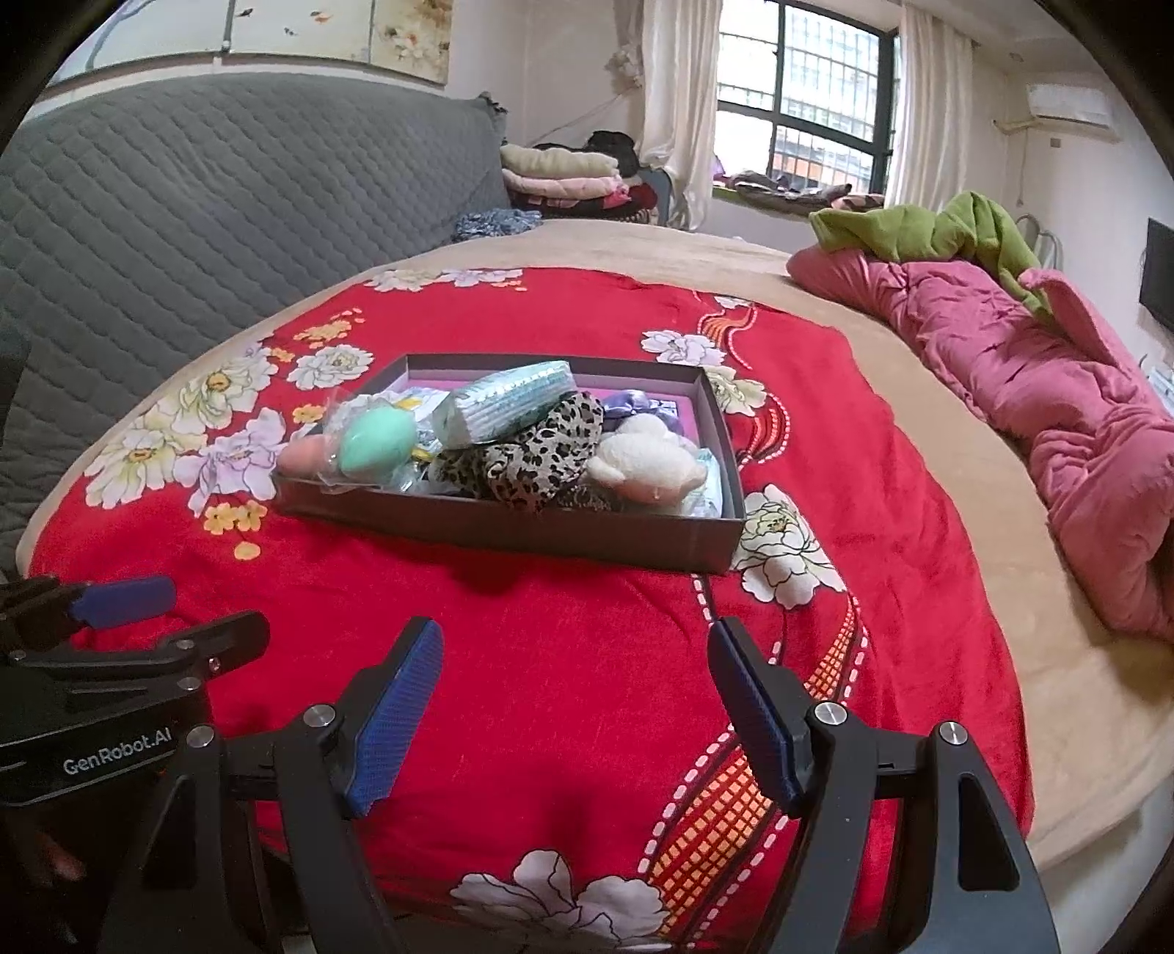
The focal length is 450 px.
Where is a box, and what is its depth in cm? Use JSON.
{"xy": [654, 541], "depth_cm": 24.0}
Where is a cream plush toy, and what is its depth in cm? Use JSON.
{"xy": [650, 465], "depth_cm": 21.8}
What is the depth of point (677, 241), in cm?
127.5
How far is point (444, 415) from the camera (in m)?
0.246
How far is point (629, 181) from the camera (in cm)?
198.2
